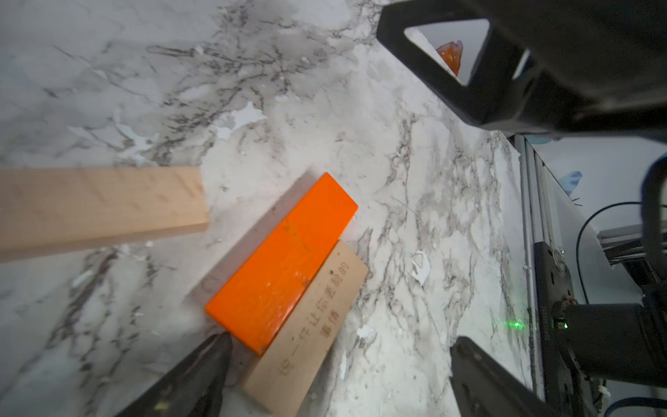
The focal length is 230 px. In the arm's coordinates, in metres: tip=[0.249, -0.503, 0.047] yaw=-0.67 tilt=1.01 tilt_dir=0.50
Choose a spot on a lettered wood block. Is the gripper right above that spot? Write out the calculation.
Lettered wood block: pixel (314, 335)
Where the gripper would land: (316, 342)
Gap right in the image ≈ -0.002 m
Gap up in the image ≈ 0.002 m
Image right, in the arm's axes = (cos(yaw), sin(yaw)) = (cos(-0.67), sin(-0.67)) = (0.784, -0.621)
Image up, in the arm's axes = (-sin(yaw), cos(yaw)) = (0.621, 0.784)
Move = gap right × image right + gap up × image up = -0.002 × (0.784, -0.621) + 0.002 × (0.621, 0.784) = (0.000, 0.003) m
New position = tip + move = (0.249, -0.503) + (0.000, 0.003) = (0.249, -0.500) m
Length of the move = √(0.000² + 0.003²) = 0.003 m
Lined up (within 0.02 m)? 0.003 < 0.02, so yes
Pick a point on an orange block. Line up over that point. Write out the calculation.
Orange block: pixel (285, 263)
Where the gripper would land: (316, 342)
Gap right in the image ≈ -0.019 m
Gap up in the image ≈ 0.032 m
Image right, in the arm's axes = (cos(yaw), sin(yaw)) = (cos(-0.67), sin(-0.67)) = (0.784, -0.621)
Image up, in the arm's axes = (-sin(yaw), cos(yaw)) = (0.621, 0.784)
Move = gap right × image right + gap up × image up = -0.019 × (0.784, -0.621) + 0.032 × (0.621, 0.784) = (0.005, 0.037) m
New position = tip + move = (0.249, -0.503) + (0.005, 0.037) = (0.254, -0.466) m
Length of the move = √(0.005² + 0.037²) = 0.037 m
Lined up before moving (within 0.02 m)? 0.037 ≥ 0.02, so no
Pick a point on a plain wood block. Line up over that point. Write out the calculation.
Plain wood block: pixel (97, 205)
Where the gripper would land: (316, 342)
Gap right in the image ≈ -0.090 m
Gap up in the image ≈ 0.042 m
Image right, in the arm's axes = (cos(yaw), sin(yaw)) = (cos(-0.67), sin(-0.67)) = (0.784, -0.621)
Image up, in the arm's axes = (-sin(yaw), cos(yaw)) = (0.621, 0.784)
Move = gap right × image right + gap up × image up = -0.090 × (0.784, -0.621) + 0.042 × (0.621, 0.784) = (-0.044, 0.089) m
New position = tip + move = (0.249, -0.503) + (-0.044, 0.089) = (0.205, -0.414) m
Length of the move = √((-0.044)² + 0.089²) = 0.099 m
Lined up before moving (within 0.02 m)? 0.099 ≥ 0.02, so no
